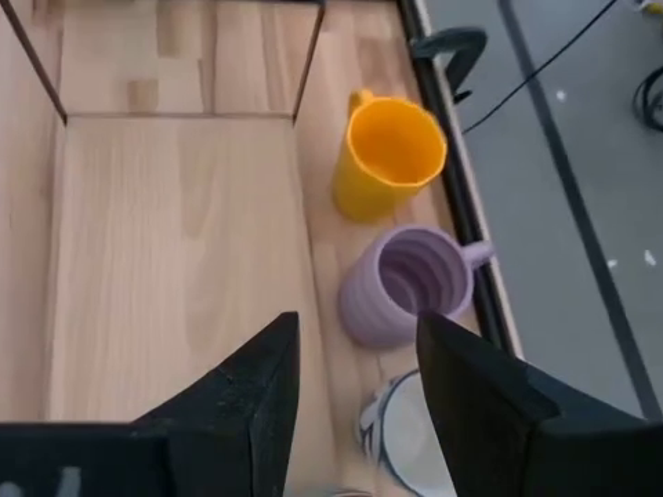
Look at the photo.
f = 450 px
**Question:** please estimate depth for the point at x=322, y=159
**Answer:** ~47.3 cm.

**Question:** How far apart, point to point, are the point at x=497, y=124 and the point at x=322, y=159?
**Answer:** ~142.8 cm.

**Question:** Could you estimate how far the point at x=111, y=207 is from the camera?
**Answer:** ~35.9 cm.

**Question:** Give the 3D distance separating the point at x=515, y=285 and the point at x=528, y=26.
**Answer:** ~118.4 cm.

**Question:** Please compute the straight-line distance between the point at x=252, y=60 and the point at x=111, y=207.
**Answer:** ~24.2 cm.

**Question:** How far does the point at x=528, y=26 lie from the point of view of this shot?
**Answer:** ~192.5 cm.

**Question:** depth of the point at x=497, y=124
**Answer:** ~169.8 cm.

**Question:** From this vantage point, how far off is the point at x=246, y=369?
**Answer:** ~7.3 cm.

